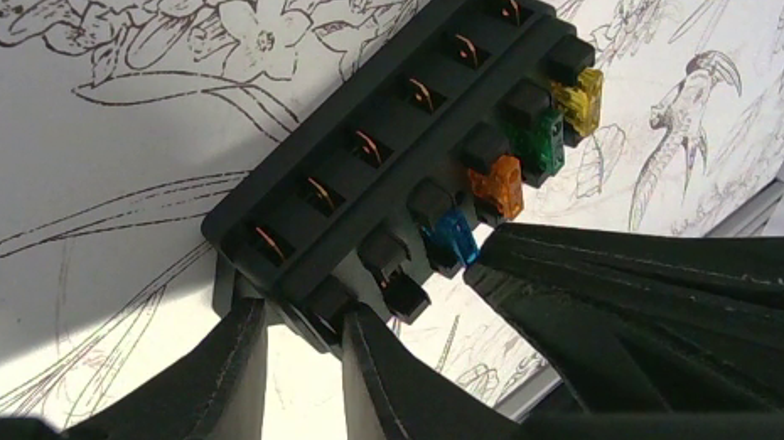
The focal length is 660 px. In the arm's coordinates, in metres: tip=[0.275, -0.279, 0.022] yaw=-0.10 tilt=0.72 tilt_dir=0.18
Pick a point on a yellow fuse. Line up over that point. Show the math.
Yellow fuse: pixel (580, 103)
Where the gripper would land: (281, 312)
Error right in the picture ≈ 0.077 m
Error up in the picture ≈ 0.033 m
Picture right, in the arm's axes = (cos(yaw), sin(yaw)) = (cos(-0.10), sin(-0.10)) = (0.995, -0.100)
Picture up, in the arm's axes = (-sin(yaw), cos(yaw)) = (0.100, 0.995)
Move = error right × picture right + error up × picture up = 0.077 × (0.995, -0.100) + 0.033 × (0.100, 0.995) = (0.080, 0.025) m
New position = tip + move = (0.275, -0.279) + (0.080, 0.025) = (0.355, -0.254) m
Distance to move = √(0.080² + 0.025²) = 0.084 m
Lined up before moving (within 0.02 m)? 0.084 ≥ 0.02, so no
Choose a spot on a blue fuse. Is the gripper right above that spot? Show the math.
Blue fuse: pixel (452, 235)
Where the gripper would land: (281, 312)
Error right in the picture ≈ 0.034 m
Error up in the picture ≈ 0.015 m
Picture right, in the arm's axes = (cos(yaw), sin(yaw)) = (cos(-0.10), sin(-0.10)) = (0.995, -0.100)
Picture up, in the arm's axes = (-sin(yaw), cos(yaw)) = (0.100, 0.995)
Move = error right × picture right + error up × picture up = 0.034 × (0.995, -0.100) + 0.015 × (0.100, 0.995) = (0.035, 0.012) m
New position = tip + move = (0.275, -0.279) + (0.035, 0.012) = (0.310, -0.267) m
Distance to move = √(0.035² + 0.012²) = 0.037 m
Lined up (within 0.02 m)? 0.037 ≥ 0.02, so no
